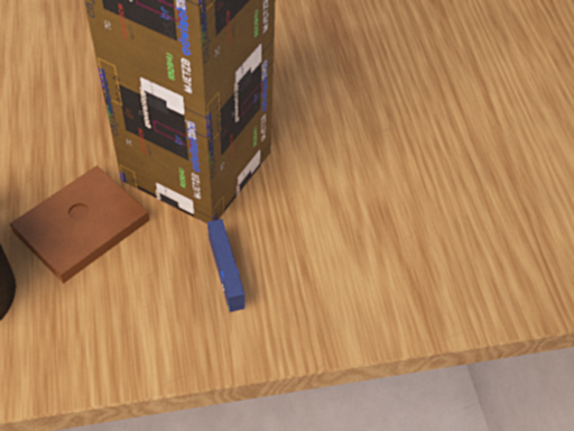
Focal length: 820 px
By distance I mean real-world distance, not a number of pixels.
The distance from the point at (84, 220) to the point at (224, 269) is 12.4 centimeters.
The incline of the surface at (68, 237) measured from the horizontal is 0°.
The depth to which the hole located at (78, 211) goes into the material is 0.3 centimeters.
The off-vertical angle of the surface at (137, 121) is 0°.
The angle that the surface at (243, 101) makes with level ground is 90°.
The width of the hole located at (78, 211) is 1.6 centimeters.
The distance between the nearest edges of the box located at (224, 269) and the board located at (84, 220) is 5.1 centimeters.
